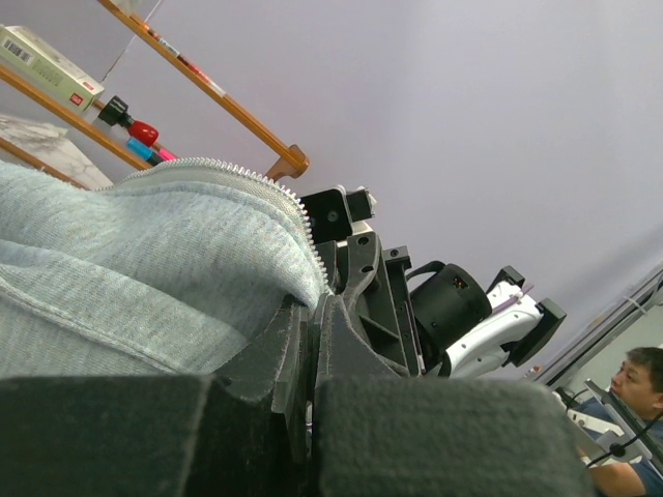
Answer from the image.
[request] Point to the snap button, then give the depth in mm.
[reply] not in the image
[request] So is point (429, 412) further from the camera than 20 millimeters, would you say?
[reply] yes
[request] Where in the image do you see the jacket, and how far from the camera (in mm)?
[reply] (135, 259), 128 millimeters
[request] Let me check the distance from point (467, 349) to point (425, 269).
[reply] 118 millimeters
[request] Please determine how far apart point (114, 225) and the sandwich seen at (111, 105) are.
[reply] not found
